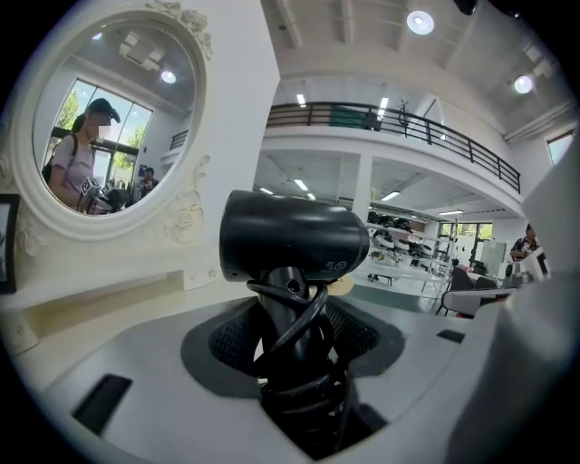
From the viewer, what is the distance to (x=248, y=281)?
0.102 m

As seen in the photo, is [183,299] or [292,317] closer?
[292,317]

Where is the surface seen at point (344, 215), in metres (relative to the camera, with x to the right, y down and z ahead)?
(0.046, -0.014, 0.114)

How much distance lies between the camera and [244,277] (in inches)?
4.05

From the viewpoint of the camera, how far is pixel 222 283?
1.330ft

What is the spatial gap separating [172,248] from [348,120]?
11.185ft

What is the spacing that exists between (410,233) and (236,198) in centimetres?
291.1

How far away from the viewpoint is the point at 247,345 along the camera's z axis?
80 mm

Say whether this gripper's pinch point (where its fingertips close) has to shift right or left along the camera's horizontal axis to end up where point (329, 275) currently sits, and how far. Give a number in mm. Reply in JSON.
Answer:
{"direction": "right", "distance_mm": 26}

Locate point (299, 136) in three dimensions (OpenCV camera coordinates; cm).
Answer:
(16.4, -187.8, 238.7)

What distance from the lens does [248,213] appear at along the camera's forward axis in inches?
3.73

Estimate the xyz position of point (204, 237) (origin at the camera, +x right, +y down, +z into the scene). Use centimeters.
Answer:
(-33.2, 2.6, 47.2)

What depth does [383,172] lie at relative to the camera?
265.5cm

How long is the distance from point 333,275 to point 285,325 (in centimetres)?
6.0

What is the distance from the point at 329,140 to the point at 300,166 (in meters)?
1.471

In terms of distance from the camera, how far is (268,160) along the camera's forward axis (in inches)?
141.23

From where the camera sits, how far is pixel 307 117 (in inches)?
97.00

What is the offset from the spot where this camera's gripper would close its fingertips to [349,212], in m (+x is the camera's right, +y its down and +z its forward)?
(0.044, -0.070, 0.007)

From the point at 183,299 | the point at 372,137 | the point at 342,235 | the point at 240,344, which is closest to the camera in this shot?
the point at 240,344

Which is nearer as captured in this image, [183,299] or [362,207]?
[183,299]

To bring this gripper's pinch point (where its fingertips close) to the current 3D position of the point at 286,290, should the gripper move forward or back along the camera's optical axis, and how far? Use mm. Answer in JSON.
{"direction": "back", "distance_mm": 19}

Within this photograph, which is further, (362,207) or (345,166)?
(345,166)

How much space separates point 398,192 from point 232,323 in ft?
15.804

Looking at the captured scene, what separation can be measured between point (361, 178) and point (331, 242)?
8.228ft

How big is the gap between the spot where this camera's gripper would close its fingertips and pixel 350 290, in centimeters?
62.1

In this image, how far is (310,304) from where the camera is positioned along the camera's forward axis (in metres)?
0.088

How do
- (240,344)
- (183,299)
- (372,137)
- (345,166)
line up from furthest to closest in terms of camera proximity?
(345,166), (372,137), (183,299), (240,344)
